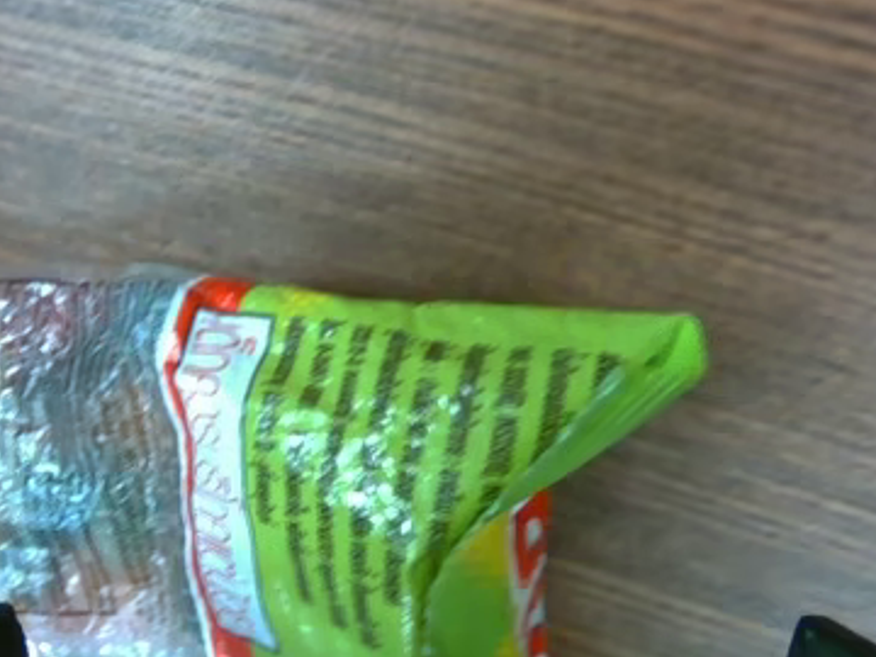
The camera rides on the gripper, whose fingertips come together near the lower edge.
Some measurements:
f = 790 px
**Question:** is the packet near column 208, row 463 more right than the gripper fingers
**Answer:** no

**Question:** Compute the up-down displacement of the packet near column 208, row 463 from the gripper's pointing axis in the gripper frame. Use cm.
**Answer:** up: 1.4 centimetres

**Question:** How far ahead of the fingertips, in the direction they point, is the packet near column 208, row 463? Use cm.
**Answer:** 2.0 centimetres

